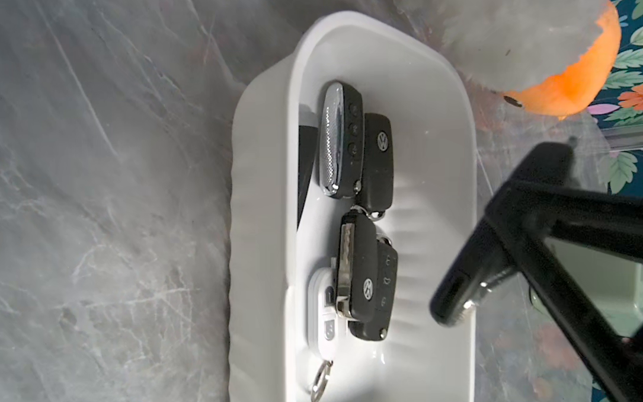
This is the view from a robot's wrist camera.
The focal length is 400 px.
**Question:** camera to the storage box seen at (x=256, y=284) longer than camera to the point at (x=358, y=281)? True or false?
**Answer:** false

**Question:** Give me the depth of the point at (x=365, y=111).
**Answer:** 29.5 centimetres

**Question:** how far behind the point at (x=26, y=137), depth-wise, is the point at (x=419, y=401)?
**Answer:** 13.5 centimetres

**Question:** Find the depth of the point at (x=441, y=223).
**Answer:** 28.4 centimetres

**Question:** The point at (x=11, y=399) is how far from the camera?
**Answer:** 14.0 centimetres

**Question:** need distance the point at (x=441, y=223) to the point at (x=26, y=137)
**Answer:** 24.4 centimetres

